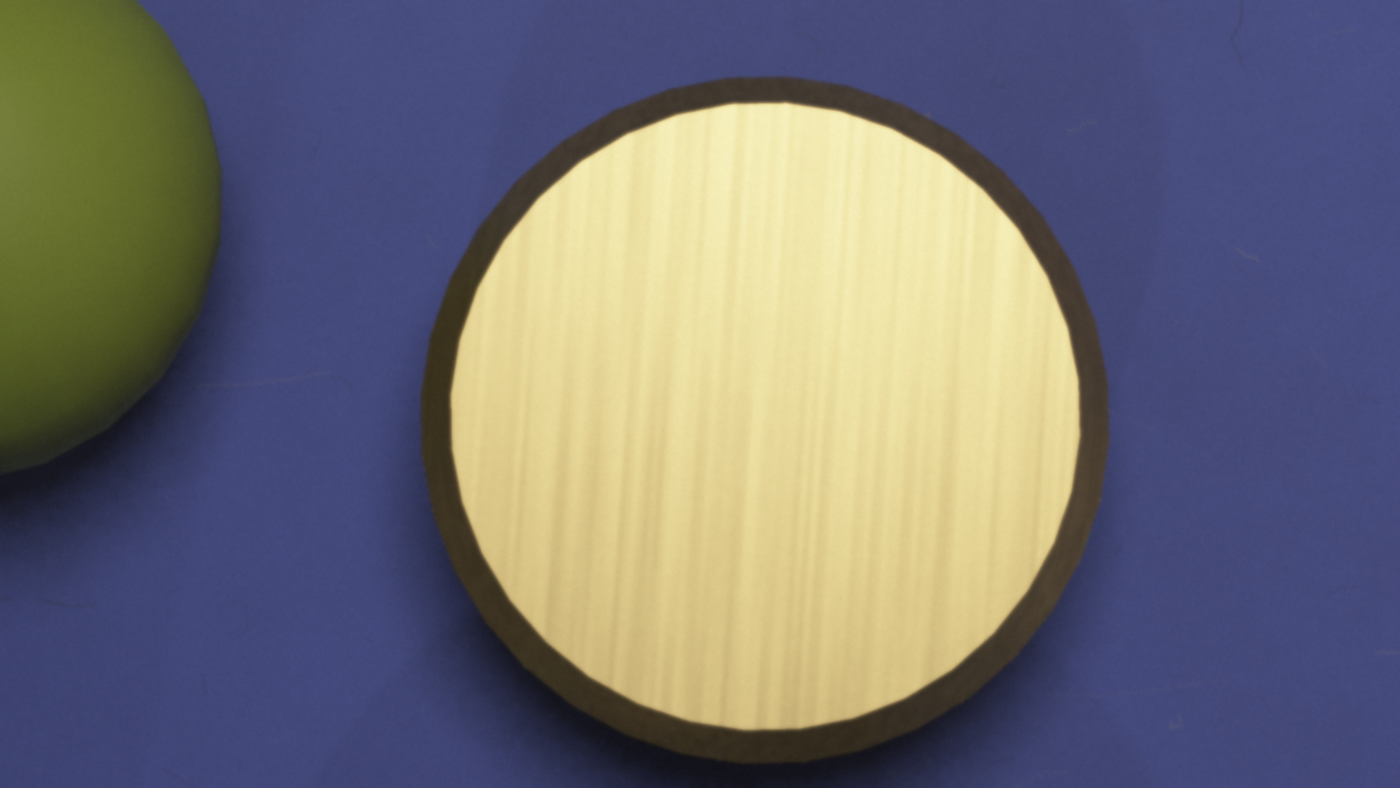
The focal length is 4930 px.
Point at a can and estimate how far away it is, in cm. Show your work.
Position in the image: (764, 420)
Endpoints: (588, 125), (941, 714)
Span in pixels = √((941 - 588)² + (714 - 125)²) = 687 px
True span ≈ 8.5 cm
Depth = focal length × true span / span in pixels = 4930 × 8.5 / 687 = 61.0 cm
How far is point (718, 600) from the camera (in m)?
0.60
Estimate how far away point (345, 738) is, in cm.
63.4
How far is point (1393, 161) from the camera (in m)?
0.64
